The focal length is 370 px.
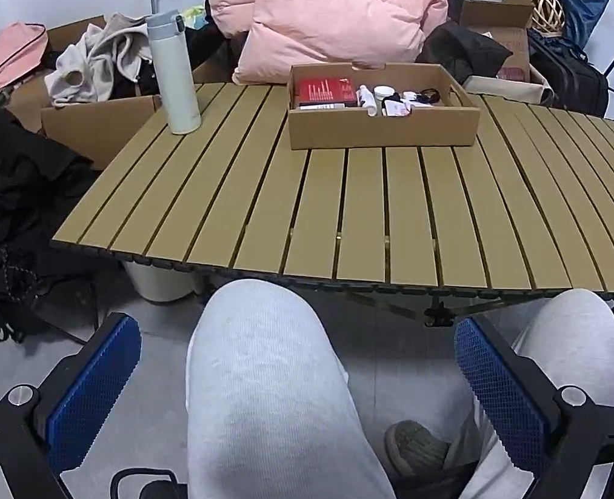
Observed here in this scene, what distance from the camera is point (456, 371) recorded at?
79.1 cm

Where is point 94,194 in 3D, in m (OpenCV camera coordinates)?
(-0.332, -0.079, 0.512)

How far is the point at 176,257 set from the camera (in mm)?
423

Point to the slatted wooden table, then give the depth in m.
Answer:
(419,216), 0.456 m

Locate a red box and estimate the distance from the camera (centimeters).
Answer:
(325, 91), 62.5 centimeters

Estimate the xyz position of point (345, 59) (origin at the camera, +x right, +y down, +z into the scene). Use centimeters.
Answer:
(8.0, -38.0, 67.9)

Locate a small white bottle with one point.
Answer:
(366, 99)

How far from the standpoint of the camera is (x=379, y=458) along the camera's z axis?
664 millimetres

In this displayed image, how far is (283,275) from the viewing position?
0.405m

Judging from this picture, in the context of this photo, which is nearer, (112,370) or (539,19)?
(112,370)

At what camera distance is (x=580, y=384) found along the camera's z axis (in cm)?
24.1

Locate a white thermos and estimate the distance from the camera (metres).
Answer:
[172, 70], 0.532 metres

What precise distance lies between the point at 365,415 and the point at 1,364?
100.1cm

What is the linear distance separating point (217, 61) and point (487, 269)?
0.917 meters

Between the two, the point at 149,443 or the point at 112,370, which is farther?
the point at 149,443

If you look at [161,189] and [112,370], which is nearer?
[112,370]

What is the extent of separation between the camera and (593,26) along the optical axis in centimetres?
77.6

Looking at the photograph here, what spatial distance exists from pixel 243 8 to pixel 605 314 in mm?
925

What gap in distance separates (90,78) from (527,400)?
3.311ft

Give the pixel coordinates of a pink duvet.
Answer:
[316, 4]

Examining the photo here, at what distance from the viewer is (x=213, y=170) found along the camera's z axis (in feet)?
1.770

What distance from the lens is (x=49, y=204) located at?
2.343 ft

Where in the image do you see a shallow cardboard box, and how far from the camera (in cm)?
(383, 125), 53.3 cm
